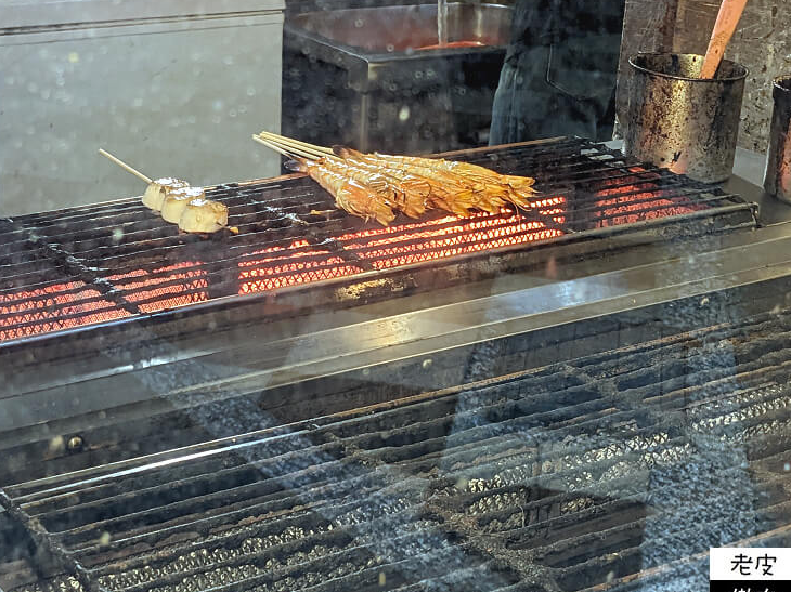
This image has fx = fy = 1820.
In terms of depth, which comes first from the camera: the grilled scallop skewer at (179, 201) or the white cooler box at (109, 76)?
the grilled scallop skewer
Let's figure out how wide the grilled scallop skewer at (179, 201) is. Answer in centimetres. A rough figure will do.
5 cm
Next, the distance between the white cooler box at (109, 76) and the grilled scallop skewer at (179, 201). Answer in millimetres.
901 mm
